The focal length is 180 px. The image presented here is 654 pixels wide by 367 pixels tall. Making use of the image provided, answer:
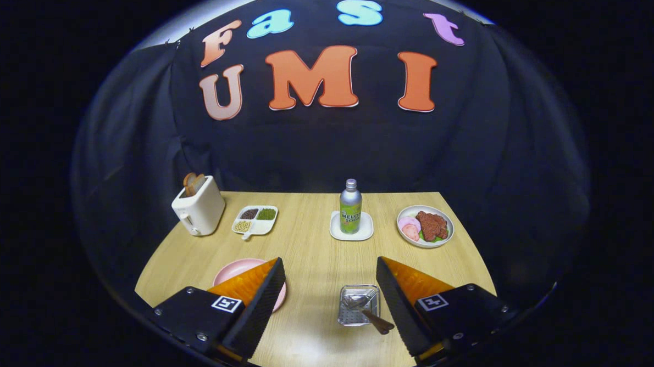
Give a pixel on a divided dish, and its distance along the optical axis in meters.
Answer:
(256, 220), 0.587 meters

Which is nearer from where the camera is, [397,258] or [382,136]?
[397,258]

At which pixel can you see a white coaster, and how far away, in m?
[366, 230], 0.538 m

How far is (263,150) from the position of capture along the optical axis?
2.596 feet

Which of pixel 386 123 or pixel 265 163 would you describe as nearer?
pixel 386 123

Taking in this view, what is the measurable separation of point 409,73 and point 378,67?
12.2 centimetres

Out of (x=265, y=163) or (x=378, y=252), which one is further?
(x=265, y=163)

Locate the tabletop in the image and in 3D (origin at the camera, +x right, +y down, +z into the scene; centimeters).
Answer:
(310, 258), at (-4.5, 23.7, 45.4)

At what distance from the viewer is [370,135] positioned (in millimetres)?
695

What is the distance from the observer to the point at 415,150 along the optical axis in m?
0.705

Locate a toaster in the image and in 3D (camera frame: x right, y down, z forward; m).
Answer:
(199, 208), at (-0.413, 0.087, 0.470)

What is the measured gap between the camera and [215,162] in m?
0.864

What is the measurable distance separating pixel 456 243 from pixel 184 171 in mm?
1370

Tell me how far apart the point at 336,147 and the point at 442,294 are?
72.4cm

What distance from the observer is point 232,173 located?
2.932 feet

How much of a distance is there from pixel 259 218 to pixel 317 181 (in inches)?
13.86

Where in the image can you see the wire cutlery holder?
(359, 304)

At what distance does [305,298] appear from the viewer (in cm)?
33.6

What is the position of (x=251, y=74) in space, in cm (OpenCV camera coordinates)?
(-32.1, -53.9, 58.2)

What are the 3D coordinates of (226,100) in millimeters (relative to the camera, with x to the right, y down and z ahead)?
(-465, -446, 656)

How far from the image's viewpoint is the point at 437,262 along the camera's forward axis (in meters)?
0.386

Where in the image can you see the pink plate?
[239,270]

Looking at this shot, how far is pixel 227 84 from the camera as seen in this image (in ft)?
1.984
